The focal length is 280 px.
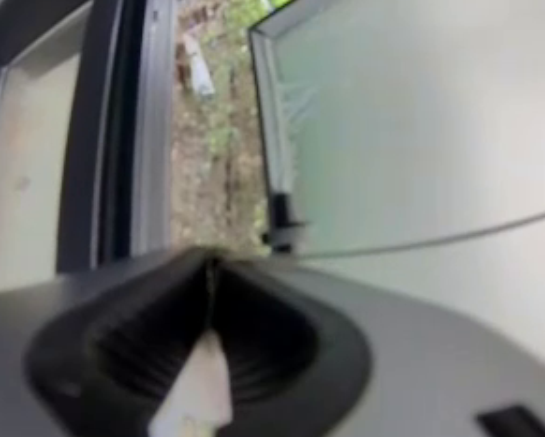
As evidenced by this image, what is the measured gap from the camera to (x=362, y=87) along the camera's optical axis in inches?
16.03

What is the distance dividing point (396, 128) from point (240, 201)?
1.55 metres

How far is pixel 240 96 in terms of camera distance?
6.164 ft

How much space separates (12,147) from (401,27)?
39.31 inches

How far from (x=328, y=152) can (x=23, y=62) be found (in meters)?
0.83

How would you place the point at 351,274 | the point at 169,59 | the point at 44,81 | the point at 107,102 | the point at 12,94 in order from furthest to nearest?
the point at 44,81
the point at 12,94
the point at 351,274
the point at 169,59
the point at 107,102

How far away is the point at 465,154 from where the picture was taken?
335 mm

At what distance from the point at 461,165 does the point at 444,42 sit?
168 mm

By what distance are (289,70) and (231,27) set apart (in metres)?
1.74

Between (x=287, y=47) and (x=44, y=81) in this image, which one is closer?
(x=287, y=47)

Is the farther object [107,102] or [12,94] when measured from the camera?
[12,94]

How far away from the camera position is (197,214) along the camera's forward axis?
1691 mm

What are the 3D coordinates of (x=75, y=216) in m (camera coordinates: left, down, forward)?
(0.162, 0.009, 0.208)

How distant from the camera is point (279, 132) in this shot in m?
0.49

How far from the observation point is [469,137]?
0.33m

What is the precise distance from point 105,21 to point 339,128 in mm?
366

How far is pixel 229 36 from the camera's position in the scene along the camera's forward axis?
1.78 meters

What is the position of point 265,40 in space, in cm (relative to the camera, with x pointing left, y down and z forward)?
(0.2, -34.8, 48.9)

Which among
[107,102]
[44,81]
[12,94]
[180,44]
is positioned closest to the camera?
[107,102]

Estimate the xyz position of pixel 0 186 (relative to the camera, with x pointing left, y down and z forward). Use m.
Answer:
(0.752, -0.025, 0.584)

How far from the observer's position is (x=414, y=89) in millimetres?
361

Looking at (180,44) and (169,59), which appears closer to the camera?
(169,59)

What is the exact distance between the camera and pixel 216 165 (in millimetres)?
1779
